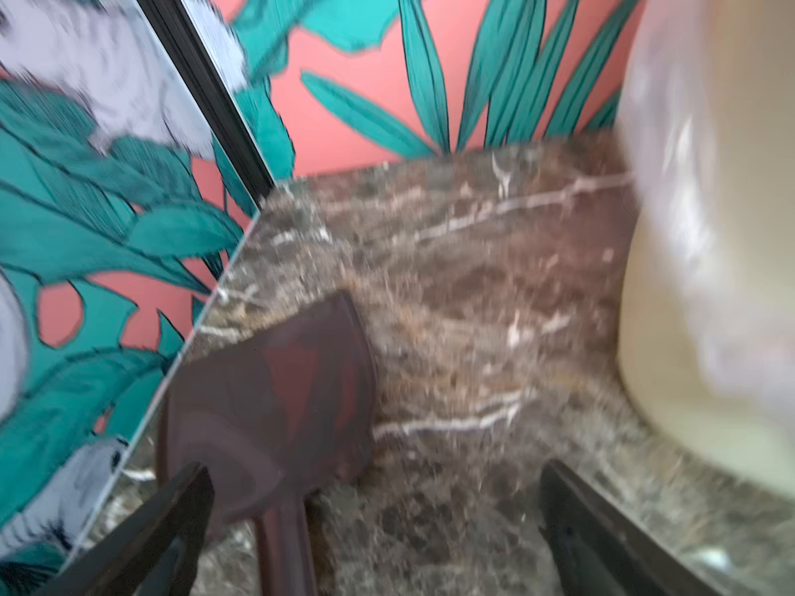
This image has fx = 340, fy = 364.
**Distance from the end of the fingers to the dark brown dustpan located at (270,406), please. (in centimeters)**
17.5 cm

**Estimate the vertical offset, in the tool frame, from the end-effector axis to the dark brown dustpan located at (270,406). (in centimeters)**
down: 9.7 cm

